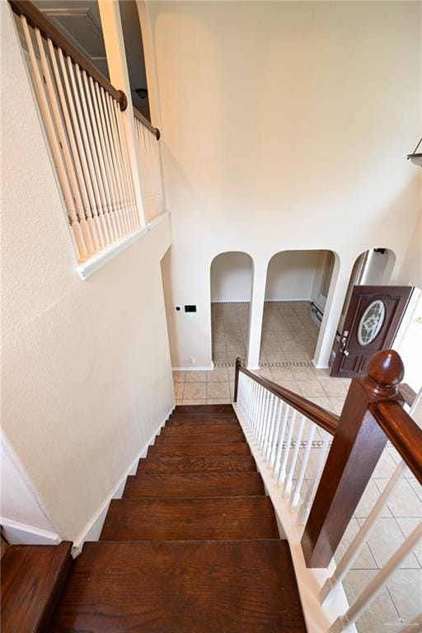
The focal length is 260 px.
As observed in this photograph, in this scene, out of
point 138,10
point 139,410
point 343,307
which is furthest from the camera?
point 343,307

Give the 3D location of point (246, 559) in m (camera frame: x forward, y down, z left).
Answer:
(1.14, 1.06, -0.15)

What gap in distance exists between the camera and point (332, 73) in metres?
3.07

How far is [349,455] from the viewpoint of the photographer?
778 mm

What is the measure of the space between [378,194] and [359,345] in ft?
7.80

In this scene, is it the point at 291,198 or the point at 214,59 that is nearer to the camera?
the point at 214,59

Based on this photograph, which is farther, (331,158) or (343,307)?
(343,307)

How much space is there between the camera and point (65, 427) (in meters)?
1.16

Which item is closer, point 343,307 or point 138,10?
point 138,10

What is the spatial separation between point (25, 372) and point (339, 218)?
4181 millimetres

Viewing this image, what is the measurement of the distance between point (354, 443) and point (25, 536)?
1376 mm

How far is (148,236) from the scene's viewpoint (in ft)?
8.23

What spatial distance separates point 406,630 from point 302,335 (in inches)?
220

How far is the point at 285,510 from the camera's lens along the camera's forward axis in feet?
4.43

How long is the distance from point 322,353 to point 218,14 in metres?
4.86

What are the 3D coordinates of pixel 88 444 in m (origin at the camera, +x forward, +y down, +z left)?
(1.38, 0.67, 0.64)

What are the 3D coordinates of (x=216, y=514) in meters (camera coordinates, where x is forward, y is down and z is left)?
(1.50, 1.13, -0.03)

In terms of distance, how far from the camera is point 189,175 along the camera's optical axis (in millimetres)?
3535

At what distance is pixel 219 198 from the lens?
145 inches

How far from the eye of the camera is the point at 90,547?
48.1 inches

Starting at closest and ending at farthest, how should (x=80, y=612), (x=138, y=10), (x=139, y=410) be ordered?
1. (x=80, y=612)
2. (x=139, y=410)
3. (x=138, y=10)

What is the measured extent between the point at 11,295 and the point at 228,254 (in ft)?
20.8

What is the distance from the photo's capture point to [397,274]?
426 centimetres
